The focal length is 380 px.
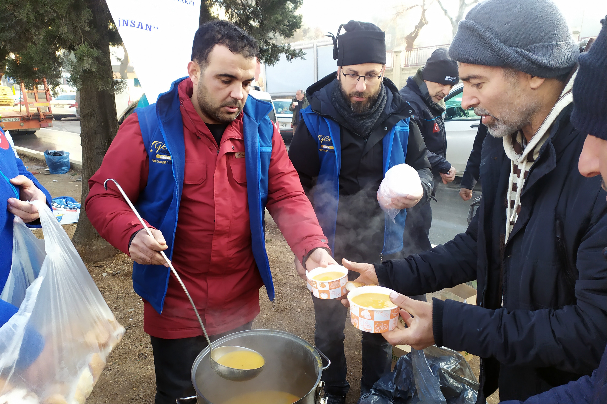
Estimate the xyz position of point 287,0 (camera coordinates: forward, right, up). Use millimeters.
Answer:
(4477, -192, 2364)

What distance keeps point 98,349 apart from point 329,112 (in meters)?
2.03

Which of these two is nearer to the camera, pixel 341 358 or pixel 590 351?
pixel 590 351

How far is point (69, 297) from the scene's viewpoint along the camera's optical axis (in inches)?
71.1

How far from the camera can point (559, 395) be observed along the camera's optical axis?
45.9 inches

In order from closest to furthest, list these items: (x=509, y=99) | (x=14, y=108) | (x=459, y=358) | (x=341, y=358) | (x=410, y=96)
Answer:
(x=509, y=99)
(x=459, y=358)
(x=341, y=358)
(x=410, y=96)
(x=14, y=108)

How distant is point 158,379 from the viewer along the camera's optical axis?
220cm

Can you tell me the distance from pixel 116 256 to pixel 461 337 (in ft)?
15.2

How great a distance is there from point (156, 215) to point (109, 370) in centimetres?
194

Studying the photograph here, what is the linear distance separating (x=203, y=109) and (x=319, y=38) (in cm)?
1540

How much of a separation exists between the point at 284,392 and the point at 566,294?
4.12ft

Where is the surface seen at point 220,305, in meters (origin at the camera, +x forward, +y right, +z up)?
(2.13, -0.46, -0.58)

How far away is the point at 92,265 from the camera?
472 centimetres

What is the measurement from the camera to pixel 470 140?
794 centimetres

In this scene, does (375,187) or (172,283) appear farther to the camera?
(375,187)

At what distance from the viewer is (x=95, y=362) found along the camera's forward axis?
5.85 feet

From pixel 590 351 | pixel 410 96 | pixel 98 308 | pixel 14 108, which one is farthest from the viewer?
pixel 14 108

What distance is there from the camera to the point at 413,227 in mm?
3672

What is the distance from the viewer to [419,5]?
73.7 ft

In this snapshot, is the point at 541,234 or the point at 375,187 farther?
the point at 375,187

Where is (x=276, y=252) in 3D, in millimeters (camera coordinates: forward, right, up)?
(5324, -372, -710)

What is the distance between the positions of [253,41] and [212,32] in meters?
0.23

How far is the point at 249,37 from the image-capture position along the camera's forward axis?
210 centimetres
